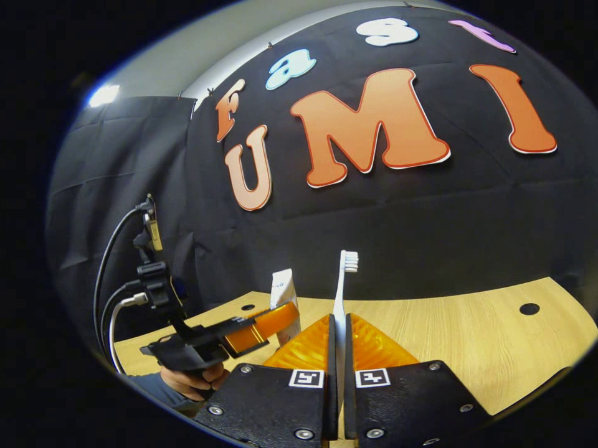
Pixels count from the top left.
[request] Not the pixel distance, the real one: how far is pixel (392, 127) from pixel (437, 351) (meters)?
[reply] 0.546 m
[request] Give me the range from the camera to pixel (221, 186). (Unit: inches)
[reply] 34.1 in
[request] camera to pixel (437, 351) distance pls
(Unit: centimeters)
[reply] 22.9 cm
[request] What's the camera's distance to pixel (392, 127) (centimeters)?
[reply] 36.3 cm
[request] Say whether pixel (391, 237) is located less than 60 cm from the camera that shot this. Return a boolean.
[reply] true
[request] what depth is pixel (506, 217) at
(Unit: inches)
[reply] 10.0 in
